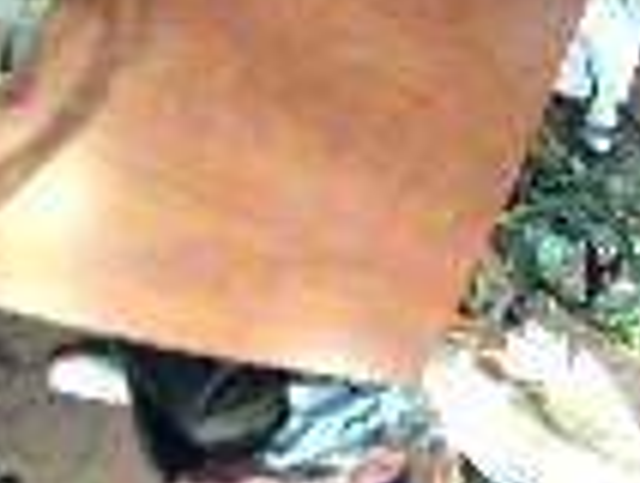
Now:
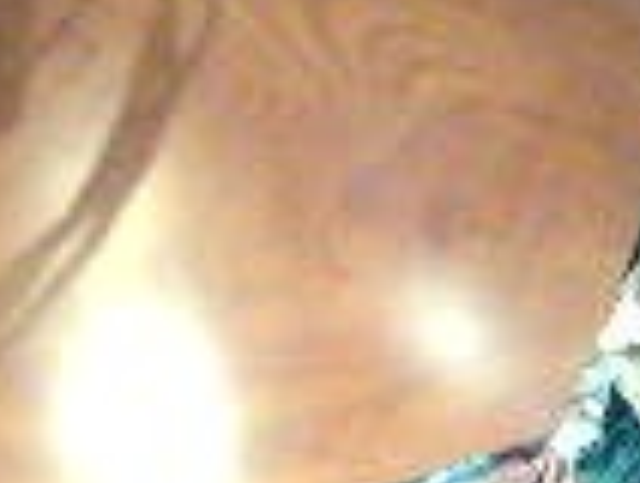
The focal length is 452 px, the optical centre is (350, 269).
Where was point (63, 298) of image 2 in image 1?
[100, 83]
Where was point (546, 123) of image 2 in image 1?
[421, 105]
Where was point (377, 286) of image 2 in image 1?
[281, 169]
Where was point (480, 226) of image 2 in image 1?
[364, 159]
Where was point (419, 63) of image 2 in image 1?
[343, 35]
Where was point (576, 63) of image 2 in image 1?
[449, 74]
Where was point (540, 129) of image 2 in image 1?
[416, 107]
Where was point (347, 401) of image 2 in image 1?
[248, 251]
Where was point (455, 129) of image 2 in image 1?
[358, 83]
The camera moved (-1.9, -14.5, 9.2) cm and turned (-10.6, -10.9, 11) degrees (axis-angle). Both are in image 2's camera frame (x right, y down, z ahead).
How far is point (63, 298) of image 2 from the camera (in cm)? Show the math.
Same point in image 1: (100, 83)
Lens distortion: too large to triangulate
Depth by eye ~ 15.9 cm
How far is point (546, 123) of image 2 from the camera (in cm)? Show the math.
Same point in image 1: (421, 105)
Lens distortion: too large to triangulate
Depth by eye ~ 24.9 cm
